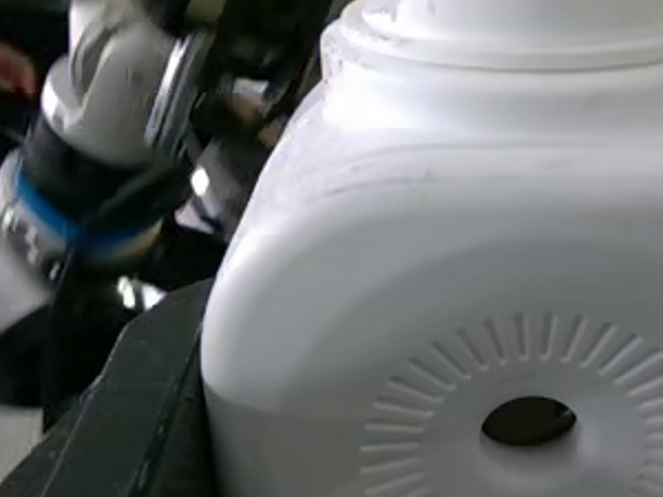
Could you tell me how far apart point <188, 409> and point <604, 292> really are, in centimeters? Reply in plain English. The real-world distance between point <188, 409> and point <604, 292> is approximately 3.5 cm.
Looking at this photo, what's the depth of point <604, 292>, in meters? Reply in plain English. From the lens, point <604, 292> is about 0.066 m away.
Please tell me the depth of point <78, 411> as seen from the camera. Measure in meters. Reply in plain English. Seen from the camera, point <78, 411> lies at a depth of 0.074 m.
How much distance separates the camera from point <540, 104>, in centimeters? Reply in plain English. Relative to the camera, point <540, 104> sits at a depth of 6.5 cm.
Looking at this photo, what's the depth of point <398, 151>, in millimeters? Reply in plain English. Point <398, 151> is at a depth of 67 mm.
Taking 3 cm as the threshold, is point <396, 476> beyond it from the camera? Yes.
